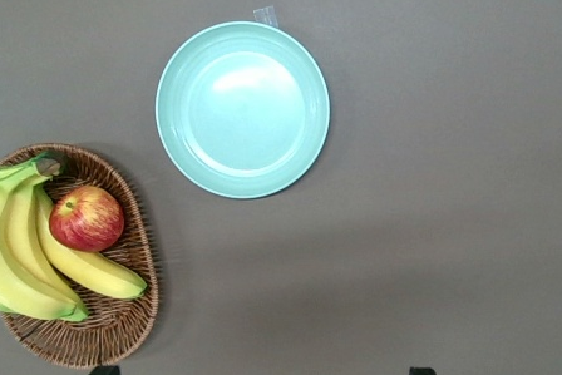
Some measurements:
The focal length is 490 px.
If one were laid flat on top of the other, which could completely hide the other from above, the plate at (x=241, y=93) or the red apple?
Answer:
the plate
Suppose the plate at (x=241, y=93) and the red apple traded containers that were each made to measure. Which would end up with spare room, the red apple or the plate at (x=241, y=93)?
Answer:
the red apple
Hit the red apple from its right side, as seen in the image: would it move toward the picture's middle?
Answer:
no
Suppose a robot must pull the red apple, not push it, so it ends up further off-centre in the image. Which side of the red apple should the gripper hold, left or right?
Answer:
left
